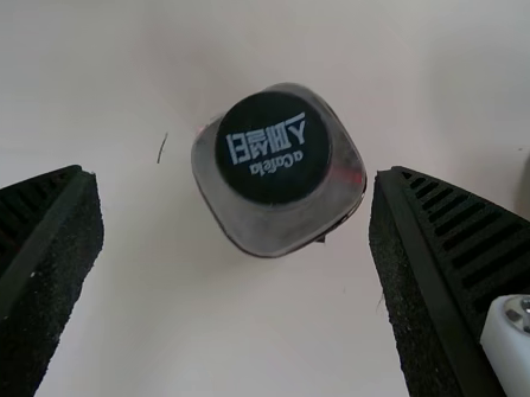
### In camera terms, the target is the black cap located at (273, 139): what left/right, up/down and forward/back move should the bottle located at (279, 168) make to get there? Use centimetres. Roughly is fine.
left: 0 centimeters; up: 1 centimeter; forward: 0 centimeters

### From what you can see, is the black cap located at (273, 139) narrow enough to fit between fingers opened to 5.5 centimeters? Return a boolean.
true

